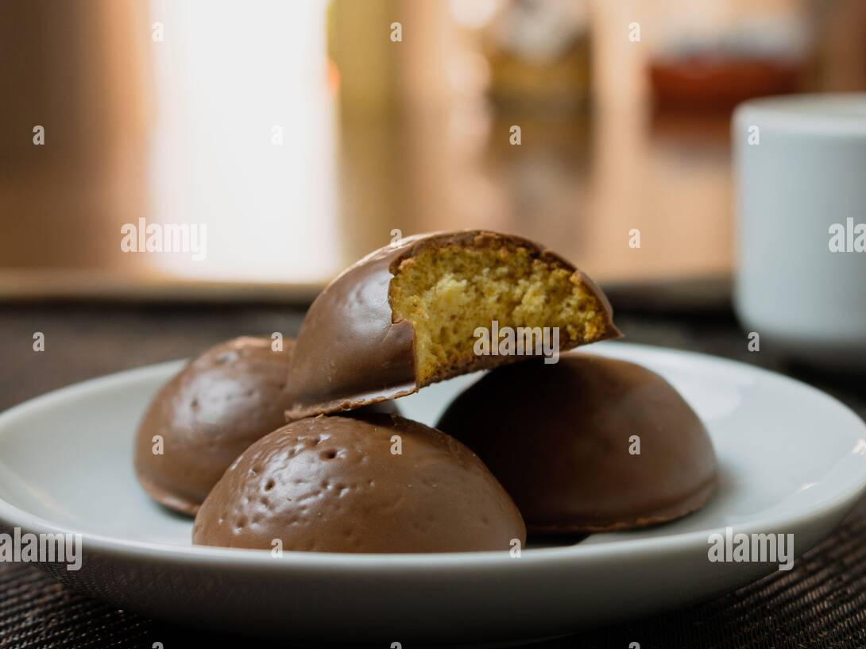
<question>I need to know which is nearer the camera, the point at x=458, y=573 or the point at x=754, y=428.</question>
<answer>point at x=458, y=573</answer>
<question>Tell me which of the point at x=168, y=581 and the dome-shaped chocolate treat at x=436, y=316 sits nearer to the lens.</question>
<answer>point at x=168, y=581</answer>
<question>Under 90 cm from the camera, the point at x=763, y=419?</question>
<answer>Yep</answer>
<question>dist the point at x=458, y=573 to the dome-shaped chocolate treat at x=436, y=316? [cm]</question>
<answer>6.9</answer>
